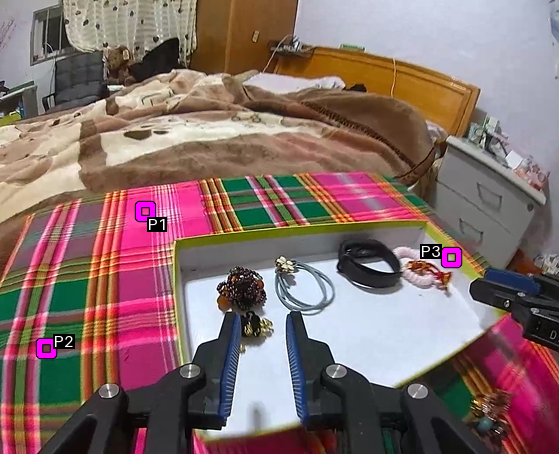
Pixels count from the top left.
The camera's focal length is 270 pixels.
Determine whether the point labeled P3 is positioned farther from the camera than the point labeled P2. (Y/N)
Y
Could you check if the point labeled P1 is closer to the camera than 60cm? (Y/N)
Y
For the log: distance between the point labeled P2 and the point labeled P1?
18.9cm
